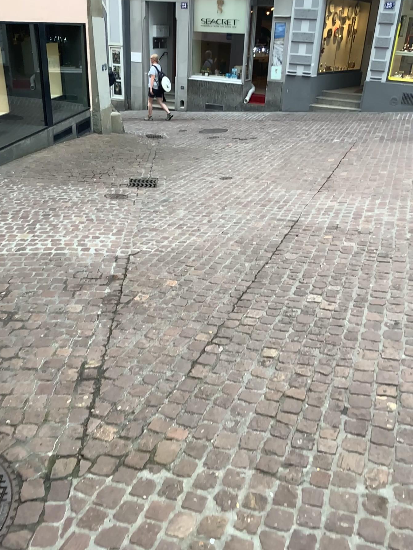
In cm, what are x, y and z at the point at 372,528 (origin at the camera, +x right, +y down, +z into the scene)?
(57, 87, 169)

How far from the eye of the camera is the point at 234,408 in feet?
7.55

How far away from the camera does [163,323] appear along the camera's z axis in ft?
10.1

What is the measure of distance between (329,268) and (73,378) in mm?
2097

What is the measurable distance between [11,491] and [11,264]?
2.39 metres

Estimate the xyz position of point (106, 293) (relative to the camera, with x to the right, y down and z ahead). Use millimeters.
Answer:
(-718, 135, 3508)

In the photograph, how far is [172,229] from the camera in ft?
15.6

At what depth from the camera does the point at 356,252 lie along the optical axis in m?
4.01

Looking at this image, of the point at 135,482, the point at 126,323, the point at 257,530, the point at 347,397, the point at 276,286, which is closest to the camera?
the point at 257,530

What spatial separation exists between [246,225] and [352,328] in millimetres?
2095

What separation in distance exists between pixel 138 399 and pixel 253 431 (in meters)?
0.60

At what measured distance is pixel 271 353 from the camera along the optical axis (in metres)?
2.70

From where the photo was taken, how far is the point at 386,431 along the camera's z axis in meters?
2.11

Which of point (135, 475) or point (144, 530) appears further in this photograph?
point (135, 475)

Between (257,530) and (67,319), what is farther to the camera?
(67,319)

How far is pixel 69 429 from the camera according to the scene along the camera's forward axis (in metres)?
2.23

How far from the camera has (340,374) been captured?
8.16ft

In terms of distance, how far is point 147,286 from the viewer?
11.8 feet

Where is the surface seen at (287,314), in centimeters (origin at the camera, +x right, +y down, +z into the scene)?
(52, 25, 311)

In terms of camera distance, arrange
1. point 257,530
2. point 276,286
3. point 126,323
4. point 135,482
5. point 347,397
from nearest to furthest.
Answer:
point 257,530
point 135,482
point 347,397
point 126,323
point 276,286

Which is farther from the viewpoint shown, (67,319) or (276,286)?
(276,286)

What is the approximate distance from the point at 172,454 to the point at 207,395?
413 mm

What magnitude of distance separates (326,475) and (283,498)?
21 centimetres
